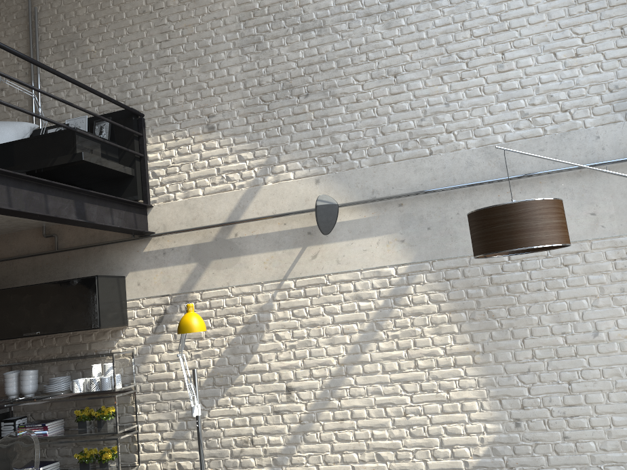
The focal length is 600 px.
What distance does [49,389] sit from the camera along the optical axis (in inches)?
196

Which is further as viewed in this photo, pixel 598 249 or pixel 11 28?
pixel 11 28

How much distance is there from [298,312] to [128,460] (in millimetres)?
1877

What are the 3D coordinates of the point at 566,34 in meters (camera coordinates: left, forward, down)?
(-1.85, 4.31, -1.46)

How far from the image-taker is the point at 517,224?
3.35 metres

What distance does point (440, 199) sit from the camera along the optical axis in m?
4.47

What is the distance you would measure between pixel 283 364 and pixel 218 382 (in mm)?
566

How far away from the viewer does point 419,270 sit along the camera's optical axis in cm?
448

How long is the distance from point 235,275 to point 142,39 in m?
2.33

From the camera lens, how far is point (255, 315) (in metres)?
4.82

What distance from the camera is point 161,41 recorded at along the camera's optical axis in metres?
5.30

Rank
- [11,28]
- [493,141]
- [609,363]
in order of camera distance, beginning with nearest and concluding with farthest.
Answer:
1. [609,363]
2. [493,141]
3. [11,28]

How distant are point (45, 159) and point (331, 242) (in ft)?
7.47

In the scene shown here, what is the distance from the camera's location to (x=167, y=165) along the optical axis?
517 centimetres

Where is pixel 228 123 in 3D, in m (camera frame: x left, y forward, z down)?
(0.72, 5.03, -0.95)

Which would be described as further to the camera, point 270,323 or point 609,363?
point 270,323

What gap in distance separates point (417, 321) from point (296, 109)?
1.94 m

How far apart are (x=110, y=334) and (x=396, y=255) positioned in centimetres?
254

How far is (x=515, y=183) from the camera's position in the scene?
4331 mm

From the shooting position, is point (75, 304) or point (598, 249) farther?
point (75, 304)

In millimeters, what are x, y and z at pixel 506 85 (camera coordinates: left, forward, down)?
(-1433, 4404, -1108)

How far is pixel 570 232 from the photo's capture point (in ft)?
13.8

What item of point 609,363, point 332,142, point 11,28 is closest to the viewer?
point 609,363
